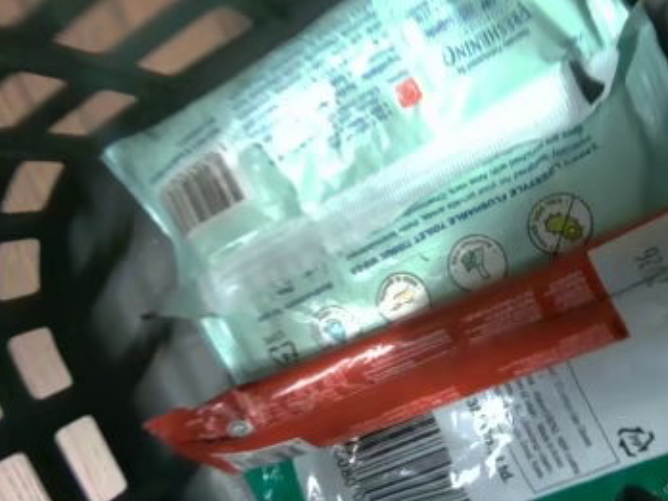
Prompt: Pushing the barcode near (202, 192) from its left side in the image, would it travel toward the edge or the middle of the photo?
Response: the middle

Prompt: Would the barcode be right of centre in a horizontally flipped copy of this image?
Response: yes

